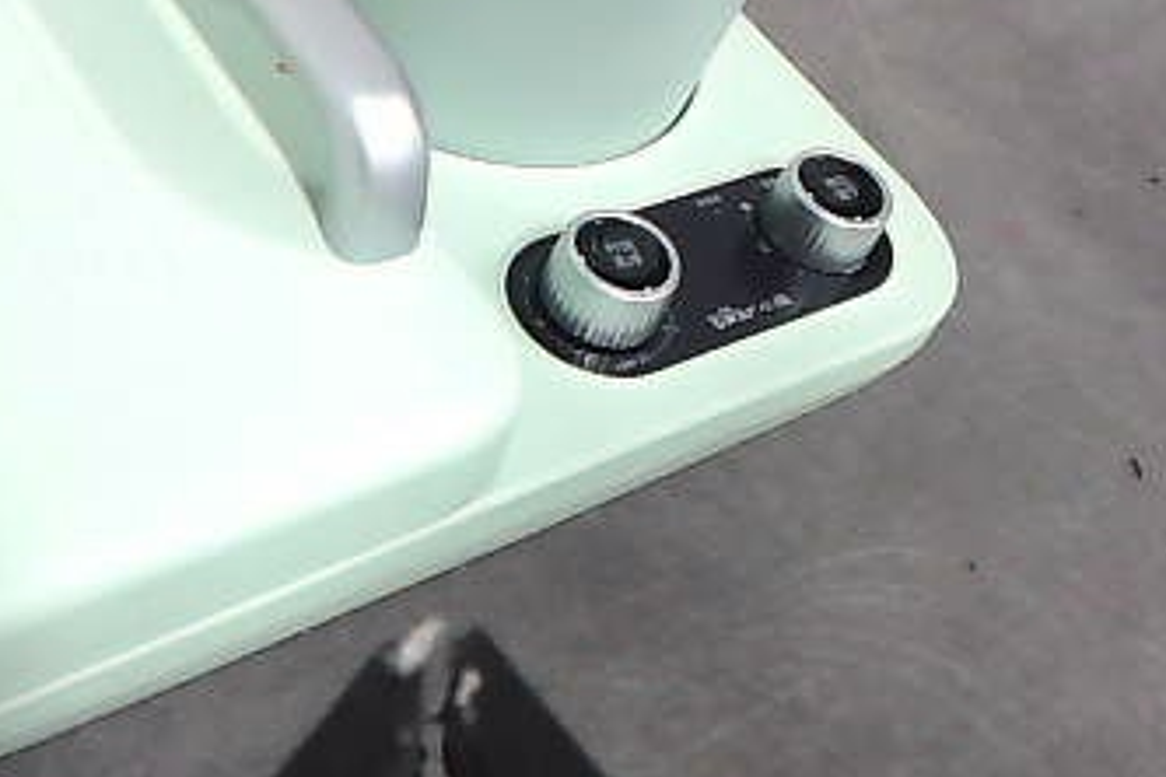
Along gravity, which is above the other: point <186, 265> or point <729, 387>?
Point <186, 265>.

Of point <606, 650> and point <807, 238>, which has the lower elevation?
Point <606, 650>.

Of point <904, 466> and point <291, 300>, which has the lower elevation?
Point <904, 466>.

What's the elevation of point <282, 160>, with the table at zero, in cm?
8.7 cm.

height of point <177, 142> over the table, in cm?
8.6 cm.

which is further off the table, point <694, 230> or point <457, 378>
Point <457, 378>.

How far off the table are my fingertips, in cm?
24.1 cm.

